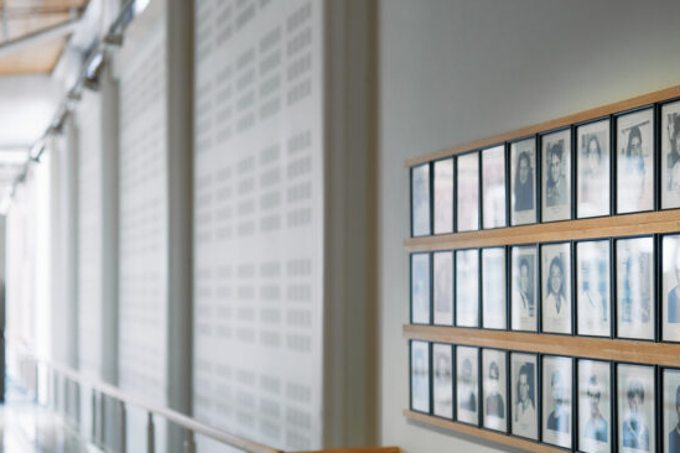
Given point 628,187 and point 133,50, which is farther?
point 133,50

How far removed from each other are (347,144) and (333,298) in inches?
28.3

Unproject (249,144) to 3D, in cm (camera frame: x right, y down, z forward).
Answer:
(-53, -48, 699)

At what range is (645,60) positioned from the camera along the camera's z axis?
285cm

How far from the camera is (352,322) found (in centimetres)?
539

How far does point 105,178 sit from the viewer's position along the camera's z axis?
12.0 m

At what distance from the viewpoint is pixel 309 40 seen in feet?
19.1

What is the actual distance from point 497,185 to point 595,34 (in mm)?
680

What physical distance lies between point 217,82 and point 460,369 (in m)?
4.54

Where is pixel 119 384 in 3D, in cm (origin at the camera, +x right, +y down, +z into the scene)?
(-212, 152, 1131)

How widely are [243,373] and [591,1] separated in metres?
4.35

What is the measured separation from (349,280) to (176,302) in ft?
11.3

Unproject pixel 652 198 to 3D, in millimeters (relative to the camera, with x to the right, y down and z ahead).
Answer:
(740, -66, 2759)

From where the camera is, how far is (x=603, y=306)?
2.99 meters

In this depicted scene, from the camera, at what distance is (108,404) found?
8436 millimetres

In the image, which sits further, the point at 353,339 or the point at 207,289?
the point at 207,289

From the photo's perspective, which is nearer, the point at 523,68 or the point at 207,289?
the point at 523,68

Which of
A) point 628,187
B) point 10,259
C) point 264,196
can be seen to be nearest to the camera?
point 628,187

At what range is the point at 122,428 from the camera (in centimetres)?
781

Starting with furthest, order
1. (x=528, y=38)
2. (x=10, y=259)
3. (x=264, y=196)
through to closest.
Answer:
(x=10, y=259) > (x=264, y=196) > (x=528, y=38)

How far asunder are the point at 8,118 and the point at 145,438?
457 inches

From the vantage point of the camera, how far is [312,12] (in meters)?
5.74

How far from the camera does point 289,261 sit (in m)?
6.06
